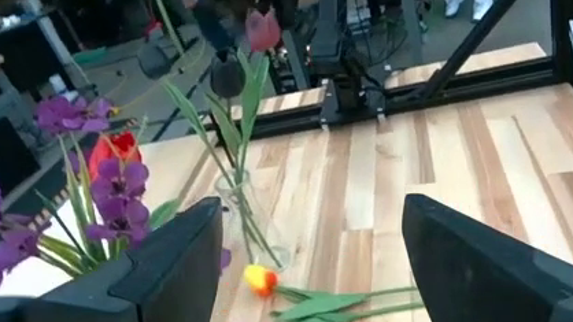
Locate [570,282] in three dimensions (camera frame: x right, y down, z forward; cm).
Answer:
(4.1, 1.7, 6.5)

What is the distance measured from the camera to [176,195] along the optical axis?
53.7 cm

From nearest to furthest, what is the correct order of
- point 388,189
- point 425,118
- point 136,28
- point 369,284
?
point 369,284, point 388,189, point 425,118, point 136,28

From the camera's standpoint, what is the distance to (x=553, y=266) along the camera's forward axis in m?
0.070

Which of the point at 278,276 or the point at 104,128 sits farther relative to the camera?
the point at 278,276

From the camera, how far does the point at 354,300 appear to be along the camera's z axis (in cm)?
50.9

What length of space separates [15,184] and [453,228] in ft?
12.156

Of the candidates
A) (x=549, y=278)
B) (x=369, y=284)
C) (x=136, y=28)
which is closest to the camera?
(x=549, y=278)

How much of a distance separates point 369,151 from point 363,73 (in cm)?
16.0

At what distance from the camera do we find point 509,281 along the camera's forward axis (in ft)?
0.224

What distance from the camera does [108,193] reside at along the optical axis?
0.875ft

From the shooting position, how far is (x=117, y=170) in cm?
27.7

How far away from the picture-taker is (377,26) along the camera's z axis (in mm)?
3041

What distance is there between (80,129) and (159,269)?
245mm

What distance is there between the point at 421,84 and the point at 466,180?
283 millimetres

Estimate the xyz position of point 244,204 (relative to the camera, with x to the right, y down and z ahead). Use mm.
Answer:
(-50, 52, 534)

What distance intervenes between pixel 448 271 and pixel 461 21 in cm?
324.8

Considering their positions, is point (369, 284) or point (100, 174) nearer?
point (100, 174)

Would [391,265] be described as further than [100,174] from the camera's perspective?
Yes

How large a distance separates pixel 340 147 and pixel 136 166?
1.788 feet

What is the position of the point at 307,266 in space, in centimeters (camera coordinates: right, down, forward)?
(2.7, 13.5, 57.9)

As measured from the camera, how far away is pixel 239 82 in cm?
39.1

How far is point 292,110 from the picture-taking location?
3.045ft
